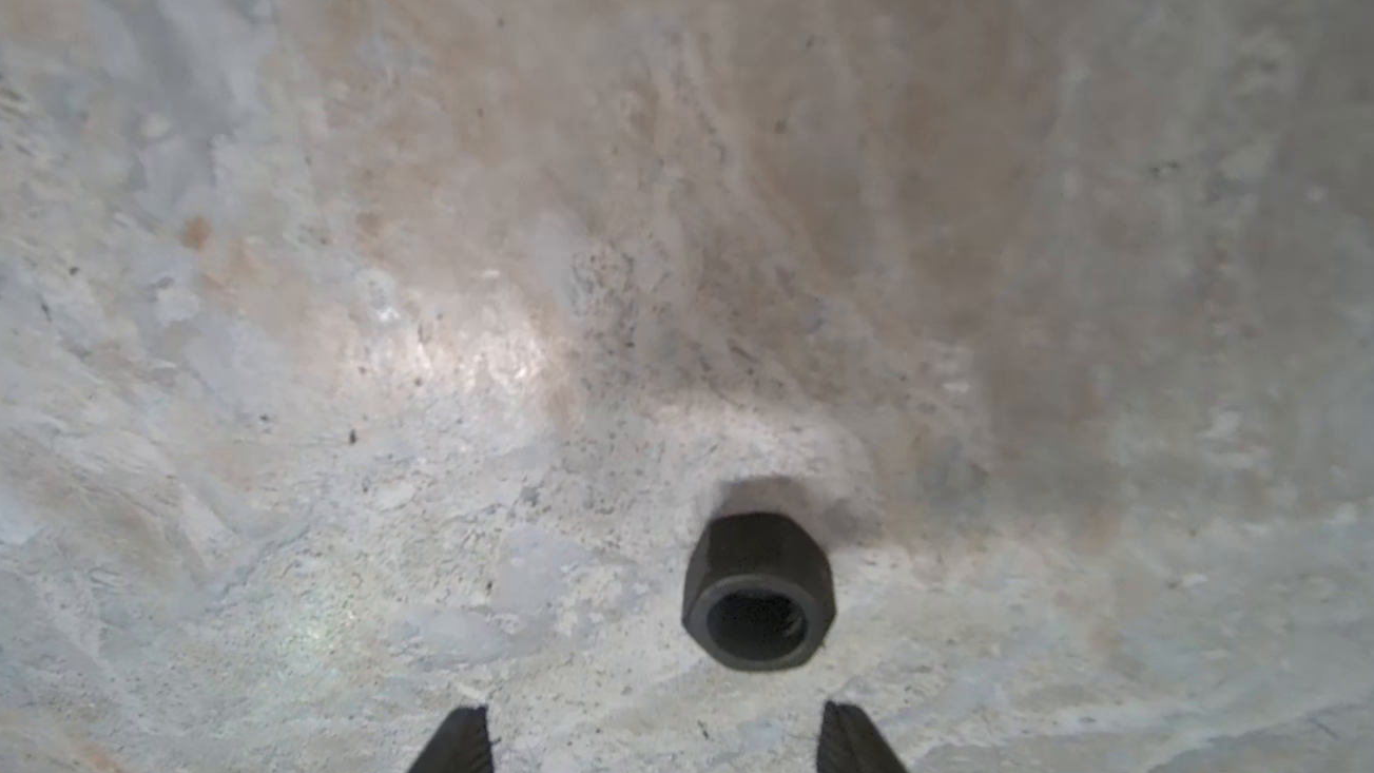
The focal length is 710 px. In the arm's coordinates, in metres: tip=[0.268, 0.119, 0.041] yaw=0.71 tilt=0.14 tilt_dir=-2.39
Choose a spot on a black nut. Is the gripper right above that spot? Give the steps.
Black nut: pixel (761, 586)
Spot straight below the gripper: (669, 579)
Gap right in the image ~ 0.015 m
Gap up in the image ~ 0.012 m
Image right, in the arm's axes = (cos(yaw), sin(yaw)) = (cos(0.71), sin(0.71)) = (0.758, 0.652)
Image up, in the arm's axes = (-sin(yaw), cos(yaw)) = (-0.652, 0.758)
Move = gap right * image right + gap up * image up = 0.015 * (0.758, 0.652) + 0.012 * (-0.652, 0.758) = (0.004, 0.019) m
Target = tip + move = (0.268, 0.119) + (0.004, 0.019) = (0.272, 0.138) m
Length of the move = sqrt(0.004**2 + 0.019**2) = 0.019 m
Lined up (within 0.02 m)? 0.019 < 0.02, so yes
